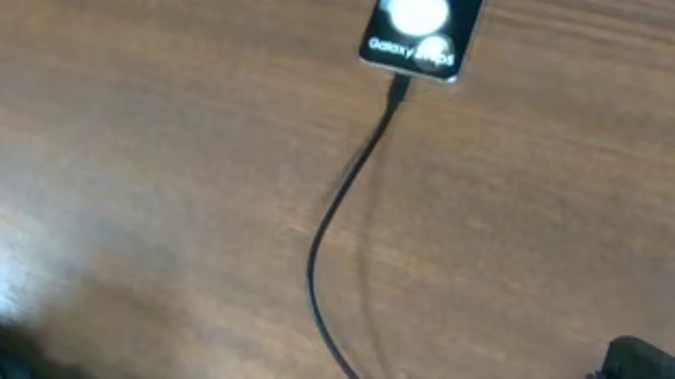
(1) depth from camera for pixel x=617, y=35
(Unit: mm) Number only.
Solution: 444
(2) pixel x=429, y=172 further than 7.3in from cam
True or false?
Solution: True
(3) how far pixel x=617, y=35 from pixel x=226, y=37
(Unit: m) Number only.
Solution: 0.269
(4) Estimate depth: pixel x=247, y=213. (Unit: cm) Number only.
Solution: 48.5
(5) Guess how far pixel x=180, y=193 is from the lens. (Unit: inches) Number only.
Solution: 19.8
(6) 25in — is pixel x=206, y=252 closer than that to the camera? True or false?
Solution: True
